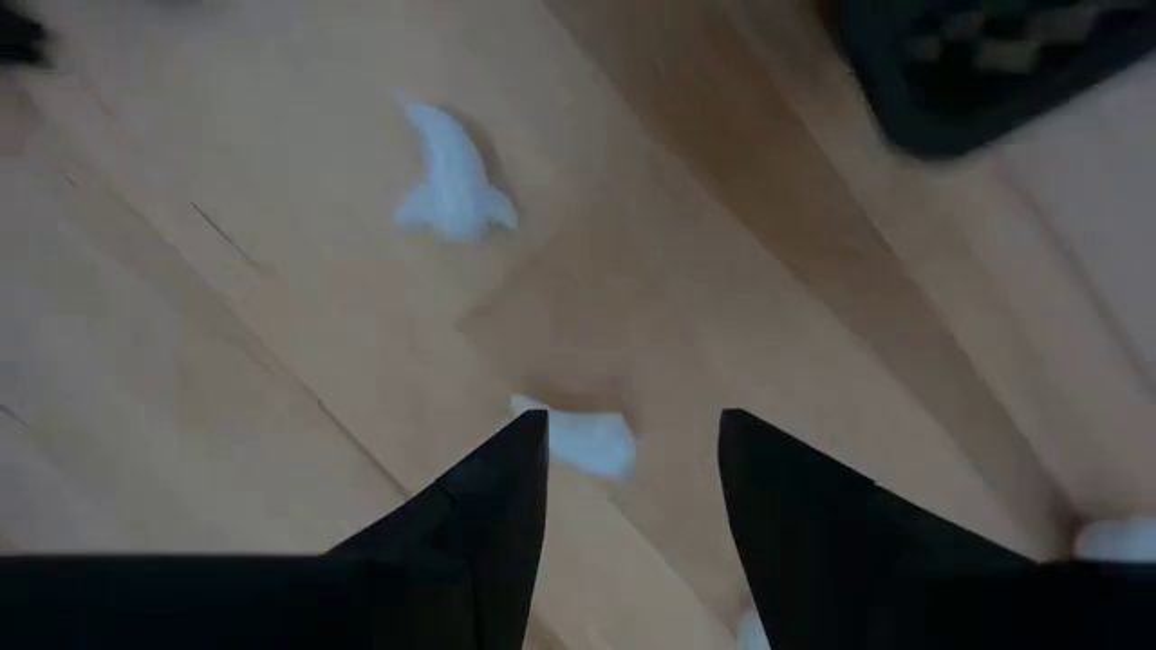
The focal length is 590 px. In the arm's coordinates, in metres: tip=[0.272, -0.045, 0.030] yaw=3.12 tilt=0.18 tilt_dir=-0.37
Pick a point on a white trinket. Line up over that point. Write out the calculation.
White trinket: pixel (582, 439)
Where the gripper would land: (654, 362)
Offset right in the image ≈ -0.018 m
Offset up in the image ≈ -0.021 m
Image right, in the arm's axes = (cos(yaw), sin(yaw)) = (cos(3.12), sin(3.12)) = (-1.000, 0.022)
Image up, in the arm's axes = (-sin(yaw), cos(yaw)) = (-0.022, -1.000)
Move = offset right × image right + offset up × image up = -0.018 × (-1.000, 0.022) + (-0.021) × (-0.022, -1.000) = (0.018, 0.021) m
Goal = tip + move = (0.272, -0.045) + (0.018, 0.021) = (0.290, -0.024) m
Length of the move = √(0.018² + 0.021²) = 0.028 m
Lined up already (within 0.02 m)? 0.028 ≥ 0.02, so no
